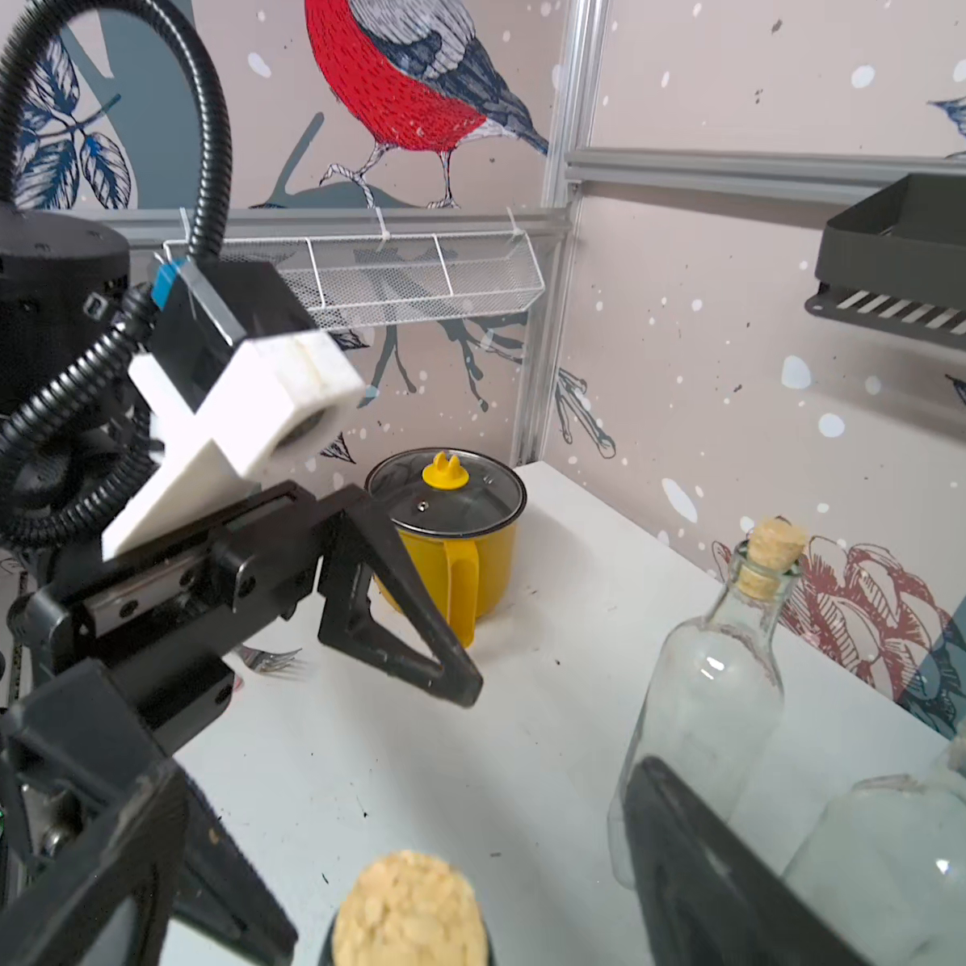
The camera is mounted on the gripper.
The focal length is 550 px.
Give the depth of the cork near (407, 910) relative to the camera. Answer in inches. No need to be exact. 3
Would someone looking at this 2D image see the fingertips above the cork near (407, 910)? yes
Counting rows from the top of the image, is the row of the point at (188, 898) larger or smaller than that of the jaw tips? larger
